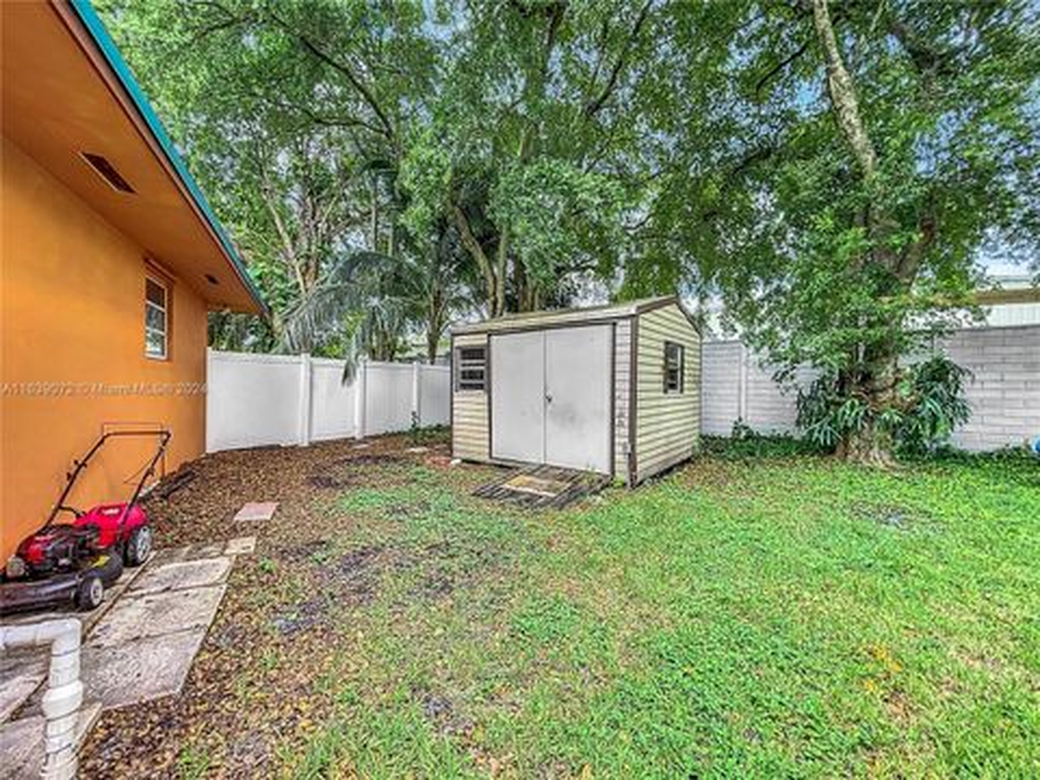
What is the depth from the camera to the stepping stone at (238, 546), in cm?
364.1
